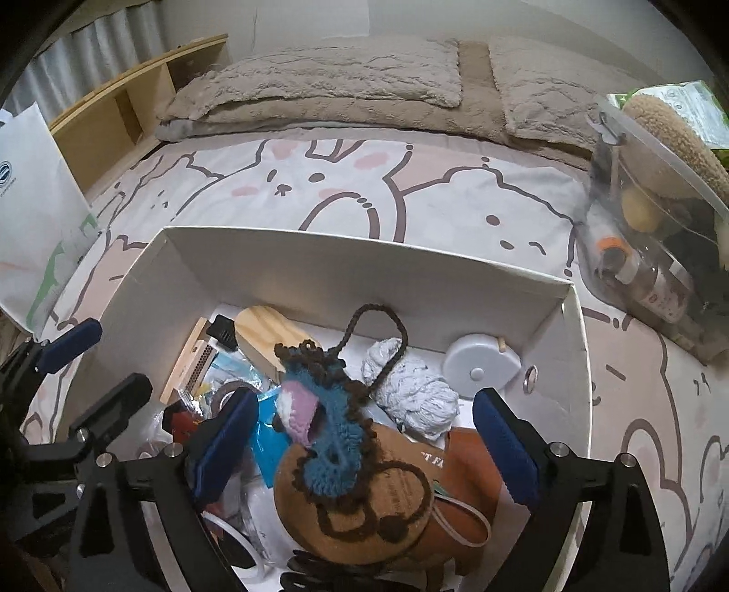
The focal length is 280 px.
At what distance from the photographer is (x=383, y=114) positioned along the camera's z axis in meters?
0.466

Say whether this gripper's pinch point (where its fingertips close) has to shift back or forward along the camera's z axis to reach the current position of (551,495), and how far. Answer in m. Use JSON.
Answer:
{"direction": "back", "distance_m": 0.081}

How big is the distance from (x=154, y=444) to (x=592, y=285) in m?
0.482

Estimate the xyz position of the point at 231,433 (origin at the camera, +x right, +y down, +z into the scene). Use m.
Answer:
(-0.047, 0.042, 0.083)

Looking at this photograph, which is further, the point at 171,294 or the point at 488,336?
the point at 171,294

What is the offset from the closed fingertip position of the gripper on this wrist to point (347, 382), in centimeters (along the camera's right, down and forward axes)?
(-1.3, 0.3, 2.8)

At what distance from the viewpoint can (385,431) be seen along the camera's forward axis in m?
0.167

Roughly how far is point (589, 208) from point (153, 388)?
1.798 feet

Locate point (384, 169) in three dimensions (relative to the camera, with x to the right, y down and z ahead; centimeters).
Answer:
(2.5, -21.6, 38.4)

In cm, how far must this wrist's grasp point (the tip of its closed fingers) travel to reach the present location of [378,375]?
5.8

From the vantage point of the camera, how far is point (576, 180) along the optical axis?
0.370 m

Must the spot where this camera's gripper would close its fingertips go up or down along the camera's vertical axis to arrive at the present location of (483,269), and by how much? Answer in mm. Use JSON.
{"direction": "up", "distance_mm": 60}

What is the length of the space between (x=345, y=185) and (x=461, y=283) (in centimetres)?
27.8

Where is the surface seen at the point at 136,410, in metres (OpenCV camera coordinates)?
(-0.112, 0.047, 0.096)

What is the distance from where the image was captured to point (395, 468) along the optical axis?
0.150m

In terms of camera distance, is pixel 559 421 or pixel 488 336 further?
pixel 488 336

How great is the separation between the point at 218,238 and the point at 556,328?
235 millimetres

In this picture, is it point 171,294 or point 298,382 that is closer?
point 298,382

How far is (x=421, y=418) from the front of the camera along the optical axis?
0.567ft

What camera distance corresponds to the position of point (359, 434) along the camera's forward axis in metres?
0.132

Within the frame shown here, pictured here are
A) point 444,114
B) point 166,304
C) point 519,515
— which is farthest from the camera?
point 444,114

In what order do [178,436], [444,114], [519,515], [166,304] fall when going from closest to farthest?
1. [519,515]
2. [178,436]
3. [166,304]
4. [444,114]

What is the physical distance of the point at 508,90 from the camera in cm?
42.5

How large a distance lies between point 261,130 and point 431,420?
0.676 m

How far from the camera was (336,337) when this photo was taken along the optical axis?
23.7 centimetres

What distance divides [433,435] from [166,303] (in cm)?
24.5

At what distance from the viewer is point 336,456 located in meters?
0.123
